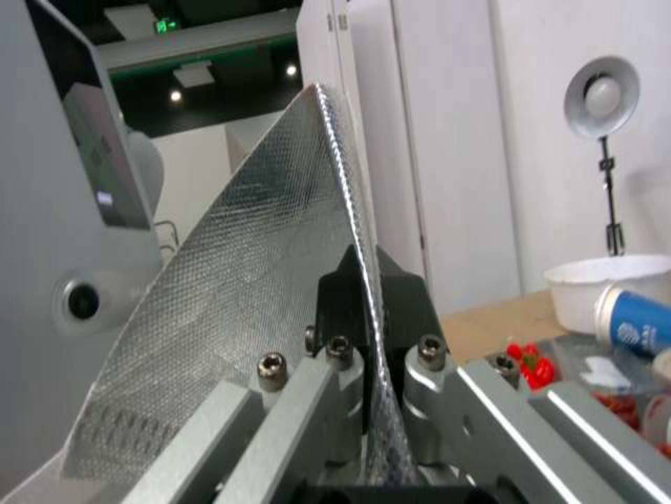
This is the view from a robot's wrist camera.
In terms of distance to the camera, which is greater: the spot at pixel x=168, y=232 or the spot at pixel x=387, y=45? The spot at pixel x=168, y=232.
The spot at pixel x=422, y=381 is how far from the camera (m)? 0.09 m.
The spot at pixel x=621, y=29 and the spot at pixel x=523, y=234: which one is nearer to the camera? The spot at pixel x=621, y=29.
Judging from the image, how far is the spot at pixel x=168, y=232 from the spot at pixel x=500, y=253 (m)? 2.64 m.
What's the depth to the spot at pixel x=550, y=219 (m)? 1.23 m.
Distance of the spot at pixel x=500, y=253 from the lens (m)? 1.39 m.
